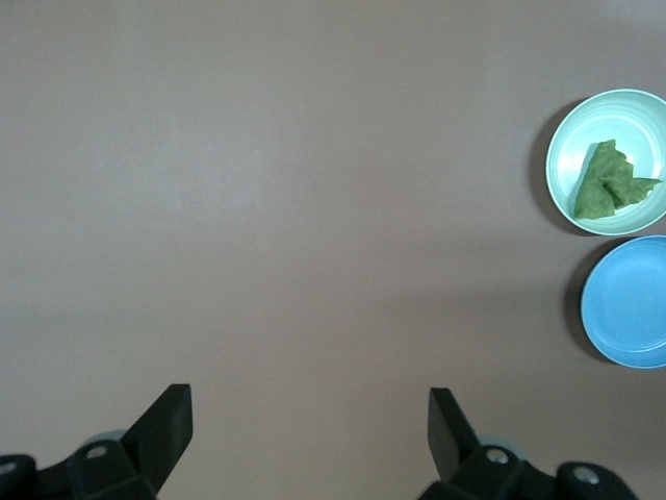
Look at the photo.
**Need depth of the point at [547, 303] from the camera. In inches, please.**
23.8 in.

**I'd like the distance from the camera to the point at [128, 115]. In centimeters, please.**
Depth: 57.6 cm.

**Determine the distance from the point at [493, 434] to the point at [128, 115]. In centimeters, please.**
Close to 73.4 cm.

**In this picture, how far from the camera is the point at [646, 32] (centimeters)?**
That's 55.4 cm.

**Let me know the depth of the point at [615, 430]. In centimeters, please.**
The camera is 63.0 cm from the point at [615, 430].

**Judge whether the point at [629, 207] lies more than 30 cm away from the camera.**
yep

